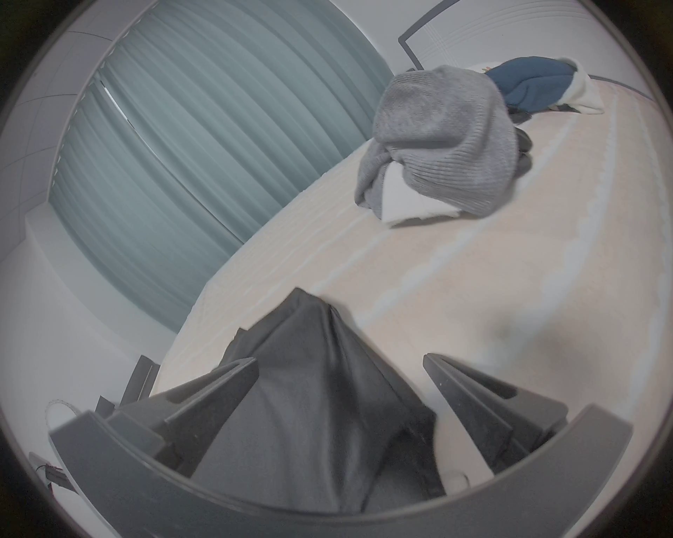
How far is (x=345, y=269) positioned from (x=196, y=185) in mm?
1451

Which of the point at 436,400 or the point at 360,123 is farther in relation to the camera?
the point at 360,123

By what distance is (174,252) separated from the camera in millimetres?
1236

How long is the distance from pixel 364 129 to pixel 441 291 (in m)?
1.426

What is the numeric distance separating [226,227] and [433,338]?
4.915ft

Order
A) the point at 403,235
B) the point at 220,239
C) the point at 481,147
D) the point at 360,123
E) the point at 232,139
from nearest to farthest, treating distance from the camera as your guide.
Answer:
the point at 481,147
the point at 403,235
the point at 232,139
the point at 360,123
the point at 220,239

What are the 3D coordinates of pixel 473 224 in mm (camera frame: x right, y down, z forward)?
(110, -36, 121)

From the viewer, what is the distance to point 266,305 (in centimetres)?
25.1

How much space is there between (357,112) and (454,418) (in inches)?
59.97

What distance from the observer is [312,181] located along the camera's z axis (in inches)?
47.14

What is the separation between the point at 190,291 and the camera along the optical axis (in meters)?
1.466

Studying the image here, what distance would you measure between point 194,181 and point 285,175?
68.2 centimetres

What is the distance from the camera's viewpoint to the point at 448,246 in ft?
0.413

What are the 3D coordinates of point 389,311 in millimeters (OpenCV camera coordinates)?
(38, 30, 123)

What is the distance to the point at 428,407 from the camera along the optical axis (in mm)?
68

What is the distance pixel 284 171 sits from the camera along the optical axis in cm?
112.9

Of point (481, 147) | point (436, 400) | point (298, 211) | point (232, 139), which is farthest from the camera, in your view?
point (232, 139)

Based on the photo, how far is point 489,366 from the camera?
0.210 feet

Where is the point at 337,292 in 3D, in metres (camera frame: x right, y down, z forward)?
(0.002, 0.023, 0.173)

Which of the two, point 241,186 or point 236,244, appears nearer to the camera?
point 241,186

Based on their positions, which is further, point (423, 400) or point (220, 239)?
point (220, 239)

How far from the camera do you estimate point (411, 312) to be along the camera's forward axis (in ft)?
0.368
